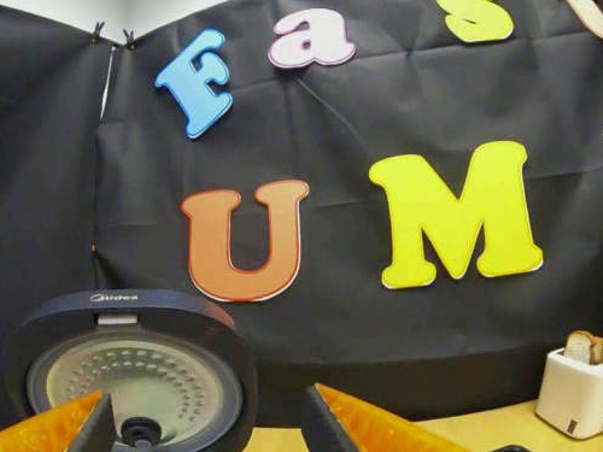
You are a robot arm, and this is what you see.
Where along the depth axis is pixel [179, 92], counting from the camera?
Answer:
100.0 centimetres.
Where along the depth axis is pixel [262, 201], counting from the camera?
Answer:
85.4 centimetres.
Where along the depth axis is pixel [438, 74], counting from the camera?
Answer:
76.2 centimetres.
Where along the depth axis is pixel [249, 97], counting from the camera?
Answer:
92.8 centimetres.
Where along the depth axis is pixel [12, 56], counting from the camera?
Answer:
76.0 centimetres.
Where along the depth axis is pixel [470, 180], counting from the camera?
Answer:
70.8 centimetres.
